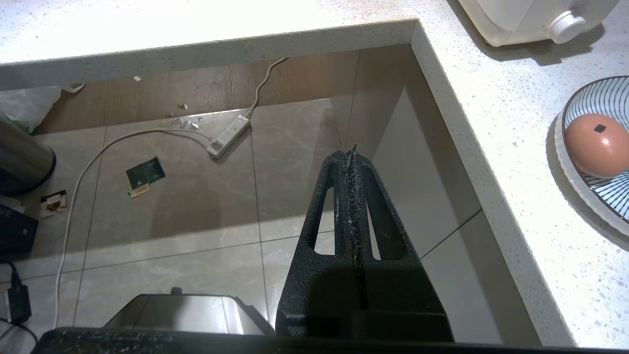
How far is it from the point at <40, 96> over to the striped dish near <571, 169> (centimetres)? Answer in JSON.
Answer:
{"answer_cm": 182}
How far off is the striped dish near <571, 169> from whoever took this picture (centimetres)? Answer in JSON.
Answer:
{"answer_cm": 27}
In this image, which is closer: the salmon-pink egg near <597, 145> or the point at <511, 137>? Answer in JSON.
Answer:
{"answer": "salmon-pink egg near <597, 145>"}
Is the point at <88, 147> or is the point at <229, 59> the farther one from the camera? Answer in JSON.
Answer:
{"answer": "point at <88, 147>"}
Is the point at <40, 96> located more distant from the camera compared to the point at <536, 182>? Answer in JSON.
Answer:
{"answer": true}
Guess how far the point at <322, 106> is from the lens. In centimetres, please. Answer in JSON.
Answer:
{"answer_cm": 141}
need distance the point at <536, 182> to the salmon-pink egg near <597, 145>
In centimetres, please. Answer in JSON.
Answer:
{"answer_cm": 5}
